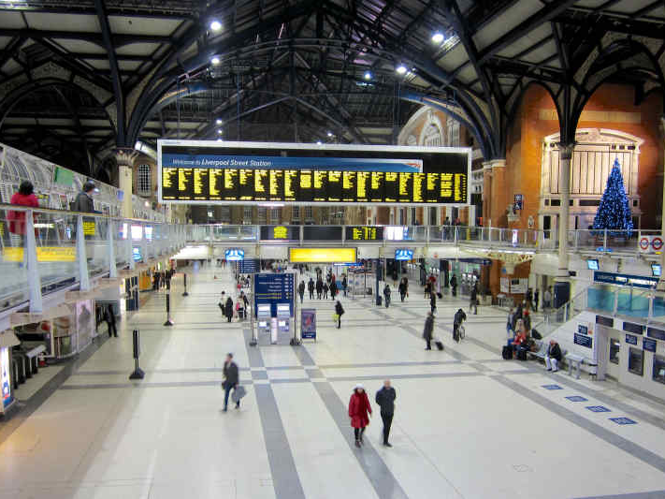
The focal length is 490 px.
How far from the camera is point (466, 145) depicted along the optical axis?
34403 mm

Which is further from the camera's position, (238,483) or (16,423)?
(16,423)

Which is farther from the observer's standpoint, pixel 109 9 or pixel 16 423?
pixel 109 9

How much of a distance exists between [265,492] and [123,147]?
1946cm

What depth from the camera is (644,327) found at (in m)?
13.5

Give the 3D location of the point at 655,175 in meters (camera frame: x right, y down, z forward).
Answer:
(18.99, -4.35, 29.22)

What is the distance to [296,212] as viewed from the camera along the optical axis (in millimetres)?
70507

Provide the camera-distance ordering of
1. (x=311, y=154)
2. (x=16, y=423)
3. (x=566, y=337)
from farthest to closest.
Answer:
(x=311, y=154)
(x=566, y=337)
(x=16, y=423)

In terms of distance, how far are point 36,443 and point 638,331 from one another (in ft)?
49.5

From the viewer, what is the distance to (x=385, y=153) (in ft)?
66.2

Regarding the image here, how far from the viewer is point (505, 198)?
2902 cm

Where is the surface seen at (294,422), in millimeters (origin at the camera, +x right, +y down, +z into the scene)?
(-870, 3908, 10972)

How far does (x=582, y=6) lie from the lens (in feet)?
59.8

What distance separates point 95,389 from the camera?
12965 mm

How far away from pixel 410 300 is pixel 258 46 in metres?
17.6

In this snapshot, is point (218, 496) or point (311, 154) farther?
point (311, 154)

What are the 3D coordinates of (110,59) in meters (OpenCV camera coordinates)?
(-9.21, -7.89, 19.97)

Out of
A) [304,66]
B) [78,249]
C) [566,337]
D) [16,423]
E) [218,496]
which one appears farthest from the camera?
[304,66]

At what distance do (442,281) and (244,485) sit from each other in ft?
103

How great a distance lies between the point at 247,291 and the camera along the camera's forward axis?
109ft

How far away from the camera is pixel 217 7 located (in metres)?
19.4

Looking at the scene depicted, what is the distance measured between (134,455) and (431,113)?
3631 cm

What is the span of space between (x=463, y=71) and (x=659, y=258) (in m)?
14.5
